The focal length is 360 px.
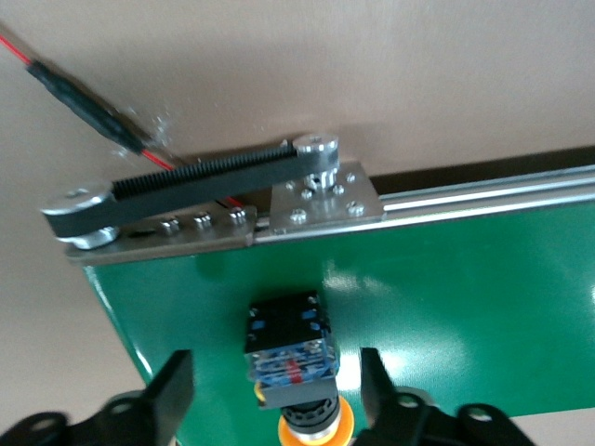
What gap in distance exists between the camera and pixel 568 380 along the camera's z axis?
0.201 m

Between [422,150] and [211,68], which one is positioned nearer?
[211,68]

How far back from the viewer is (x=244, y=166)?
15.9cm

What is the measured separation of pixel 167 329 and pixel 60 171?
109mm

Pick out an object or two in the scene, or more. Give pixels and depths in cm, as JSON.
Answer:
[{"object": "conveyor belt", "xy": [446, 279], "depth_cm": 16.2}, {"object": "yellow-capped button", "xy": [291, 357], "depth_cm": 14.4}]

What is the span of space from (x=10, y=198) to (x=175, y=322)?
12.9 centimetres

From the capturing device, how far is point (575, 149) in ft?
0.687

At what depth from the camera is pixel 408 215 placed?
0.150 meters

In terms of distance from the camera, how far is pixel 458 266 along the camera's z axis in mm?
159

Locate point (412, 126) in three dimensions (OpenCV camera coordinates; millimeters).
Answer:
(61, -55, 197)

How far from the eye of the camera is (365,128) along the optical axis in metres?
0.196

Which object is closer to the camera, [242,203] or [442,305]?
[442,305]

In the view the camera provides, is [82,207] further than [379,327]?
No

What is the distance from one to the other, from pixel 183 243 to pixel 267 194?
6.5 centimetres

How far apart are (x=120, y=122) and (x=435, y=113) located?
167 millimetres

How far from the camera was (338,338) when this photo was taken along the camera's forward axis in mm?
178

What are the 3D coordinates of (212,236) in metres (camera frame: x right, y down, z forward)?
(-0.037, 0.004, 0.150)

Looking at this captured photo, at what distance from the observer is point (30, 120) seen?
0.184m
